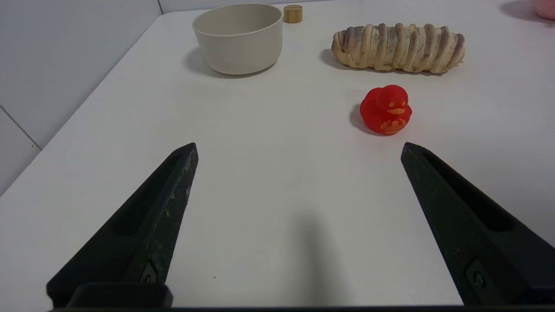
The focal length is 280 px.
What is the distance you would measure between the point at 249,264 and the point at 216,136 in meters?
0.137

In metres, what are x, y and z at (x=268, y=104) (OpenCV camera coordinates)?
(-0.007, -0.055, 0.310)

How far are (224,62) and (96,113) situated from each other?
0.528ft

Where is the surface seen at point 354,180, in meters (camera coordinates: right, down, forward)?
(0.065, 0.021, 0.227)

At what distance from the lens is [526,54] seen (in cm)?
33.8

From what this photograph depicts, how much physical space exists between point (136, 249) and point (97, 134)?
0.278 m

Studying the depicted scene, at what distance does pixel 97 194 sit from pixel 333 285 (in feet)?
0.667

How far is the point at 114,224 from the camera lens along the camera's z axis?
0.250 feet

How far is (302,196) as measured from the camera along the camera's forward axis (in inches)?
8.64

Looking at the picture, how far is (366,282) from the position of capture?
0.560 feet

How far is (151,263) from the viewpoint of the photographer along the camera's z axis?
0.074 m

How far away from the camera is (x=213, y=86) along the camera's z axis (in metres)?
0.344

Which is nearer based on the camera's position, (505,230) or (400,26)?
(505,230)

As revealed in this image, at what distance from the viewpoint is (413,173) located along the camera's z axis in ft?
0.360

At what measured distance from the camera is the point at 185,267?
187mm

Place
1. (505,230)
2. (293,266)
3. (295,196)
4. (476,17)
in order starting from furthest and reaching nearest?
(476,17) > (295,196) > (293,266) > (505,230)

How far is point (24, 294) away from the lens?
180 mm

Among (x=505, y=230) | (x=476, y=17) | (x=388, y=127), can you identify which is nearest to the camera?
(x=505, y=230)

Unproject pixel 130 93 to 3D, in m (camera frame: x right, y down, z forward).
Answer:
(-0.181, -0.076, 0.350)

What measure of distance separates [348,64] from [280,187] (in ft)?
0.659

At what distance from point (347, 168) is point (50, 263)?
9.15 inches

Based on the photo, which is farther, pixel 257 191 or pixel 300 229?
pixel 257 191

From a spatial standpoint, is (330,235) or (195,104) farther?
(195,104)
